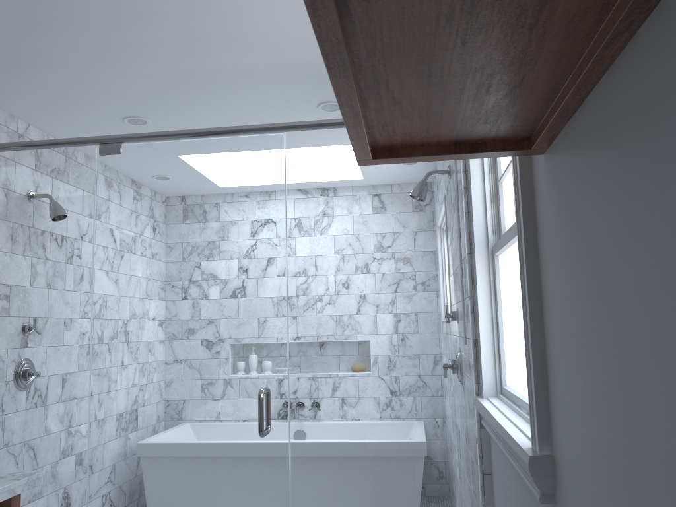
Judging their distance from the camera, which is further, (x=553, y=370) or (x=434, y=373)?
(x=434, y=373)

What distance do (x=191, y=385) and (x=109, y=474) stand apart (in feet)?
4.07

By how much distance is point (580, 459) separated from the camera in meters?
0.96

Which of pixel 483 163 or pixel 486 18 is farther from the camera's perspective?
pixel 483 163

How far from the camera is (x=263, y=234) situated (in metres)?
7.19

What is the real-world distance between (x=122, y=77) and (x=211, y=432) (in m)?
4.17

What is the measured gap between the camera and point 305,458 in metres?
5.11

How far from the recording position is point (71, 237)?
613 centimetres

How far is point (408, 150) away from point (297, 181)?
638 cm

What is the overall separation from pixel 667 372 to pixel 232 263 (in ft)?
21.5

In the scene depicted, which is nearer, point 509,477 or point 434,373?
point 509,477

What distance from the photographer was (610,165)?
0.76 meters

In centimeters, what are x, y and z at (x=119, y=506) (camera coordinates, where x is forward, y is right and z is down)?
(523, -195, 226)

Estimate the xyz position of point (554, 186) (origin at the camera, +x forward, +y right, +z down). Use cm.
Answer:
(105, 39, -12)

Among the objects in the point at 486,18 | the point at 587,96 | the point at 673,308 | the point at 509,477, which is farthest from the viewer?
the point at 509,477

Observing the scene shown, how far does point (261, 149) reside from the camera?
6.86 metres

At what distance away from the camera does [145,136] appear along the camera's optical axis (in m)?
2.48

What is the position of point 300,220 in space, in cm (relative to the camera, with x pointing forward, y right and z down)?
(730, -47, -41)

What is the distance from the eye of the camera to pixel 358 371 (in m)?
6.32

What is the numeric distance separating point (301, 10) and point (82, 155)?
5.43 meters

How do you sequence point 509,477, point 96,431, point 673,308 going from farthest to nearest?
point 96,431 → point 509,477 → point 673,308

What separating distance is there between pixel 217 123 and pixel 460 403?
10.5 feet

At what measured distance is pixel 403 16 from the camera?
2.12ft
